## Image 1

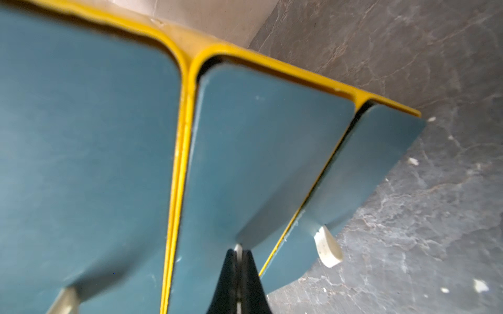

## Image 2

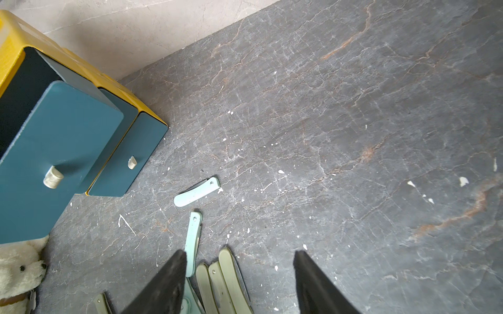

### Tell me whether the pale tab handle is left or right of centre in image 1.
Right

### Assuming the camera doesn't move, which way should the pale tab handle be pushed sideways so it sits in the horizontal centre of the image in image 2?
Right

